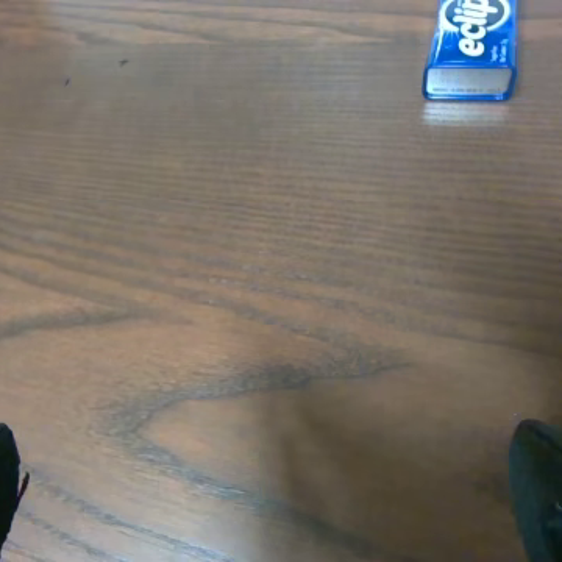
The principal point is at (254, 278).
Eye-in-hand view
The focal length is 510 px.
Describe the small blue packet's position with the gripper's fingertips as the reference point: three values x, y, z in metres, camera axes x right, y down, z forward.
(0.097, -0.134, 0.129)
